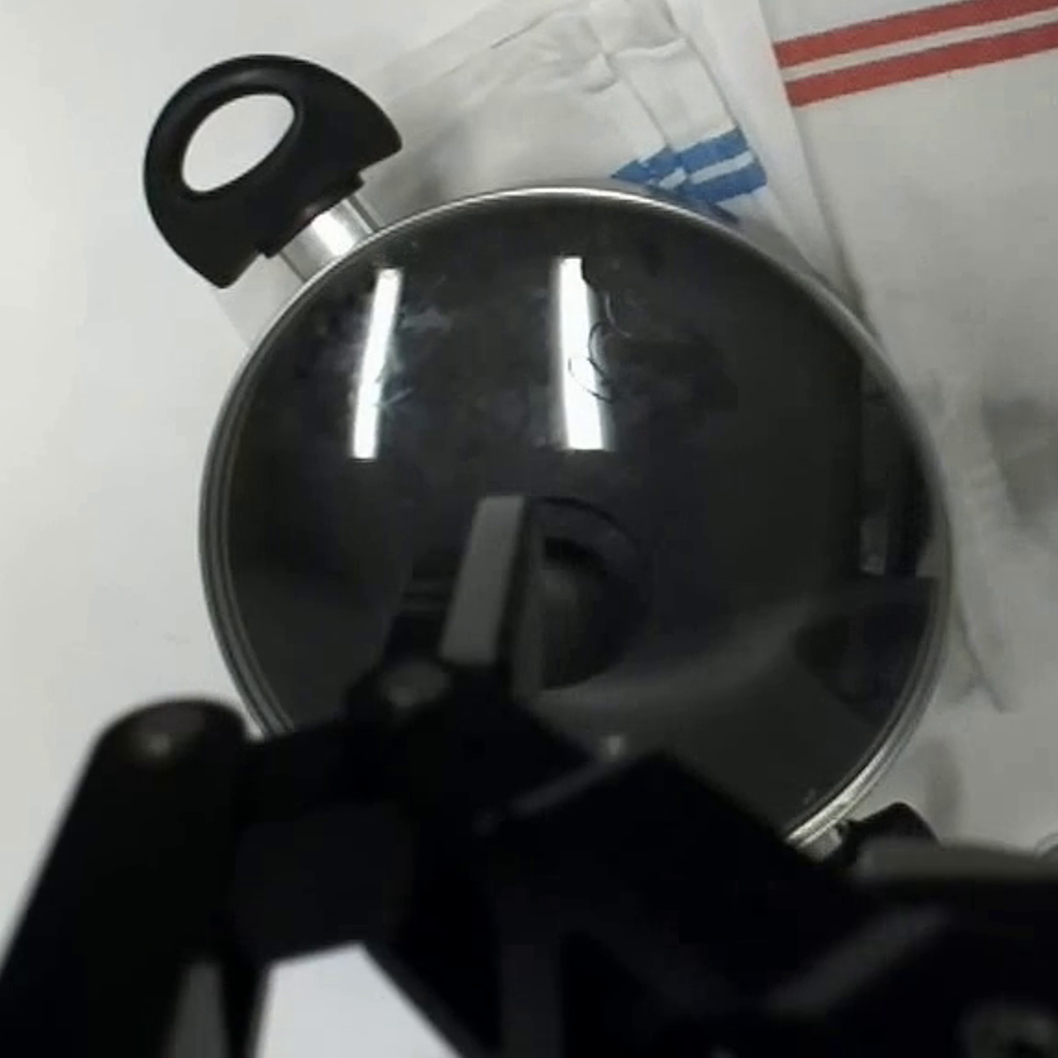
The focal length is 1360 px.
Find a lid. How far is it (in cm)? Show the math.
Position in the image: (563, 352)
Endpoints: (224, 414), (942, 557)
Size in pixels = √((942 - 224)² + (557 - 414)²) = 732 px
True size ≈ 23.9 cm
Distance = focal length · true size / size in pixels = 1360 · 23.9 / 732 = 44.4 cm
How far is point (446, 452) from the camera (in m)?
0.438
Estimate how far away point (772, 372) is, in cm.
42.3
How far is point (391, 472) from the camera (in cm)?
44.5
